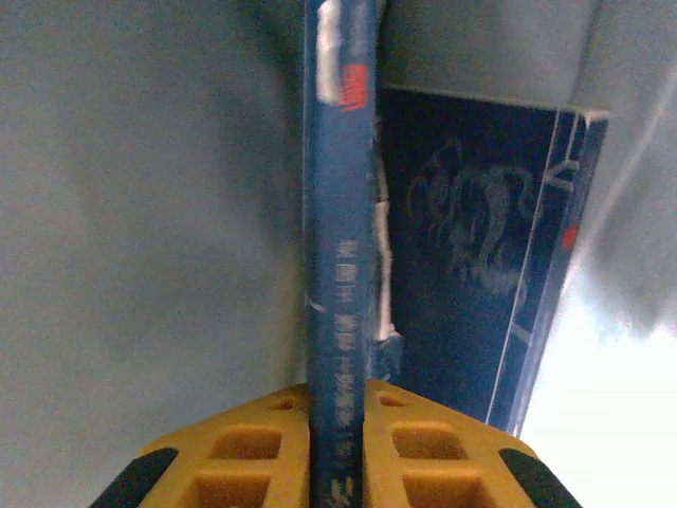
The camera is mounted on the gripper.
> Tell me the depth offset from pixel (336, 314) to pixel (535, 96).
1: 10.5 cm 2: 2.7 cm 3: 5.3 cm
3
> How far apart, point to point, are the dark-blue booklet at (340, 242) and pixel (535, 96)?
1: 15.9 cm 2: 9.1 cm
2
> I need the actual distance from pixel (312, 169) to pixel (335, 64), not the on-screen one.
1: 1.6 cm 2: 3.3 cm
1
